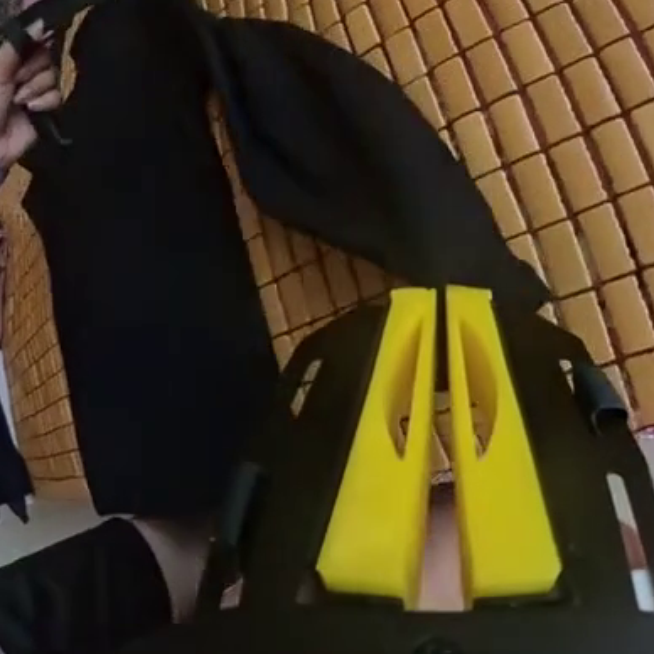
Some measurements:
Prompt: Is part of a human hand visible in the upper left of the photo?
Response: Yes, it is visible.

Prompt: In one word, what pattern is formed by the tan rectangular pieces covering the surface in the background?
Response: Grid

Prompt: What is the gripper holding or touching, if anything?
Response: The gripper is touching a piece of black fabric.

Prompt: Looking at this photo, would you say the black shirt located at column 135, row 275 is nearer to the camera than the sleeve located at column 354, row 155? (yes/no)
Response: No

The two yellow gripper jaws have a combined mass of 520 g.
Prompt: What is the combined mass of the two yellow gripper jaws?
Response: 520 g

